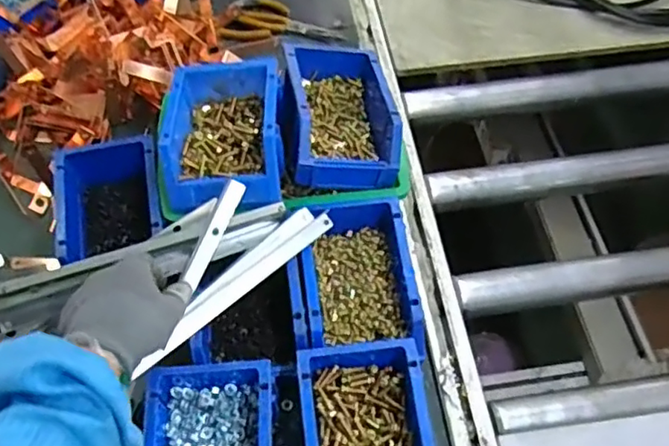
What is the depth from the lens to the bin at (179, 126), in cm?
58.3
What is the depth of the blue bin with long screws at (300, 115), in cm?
60.4
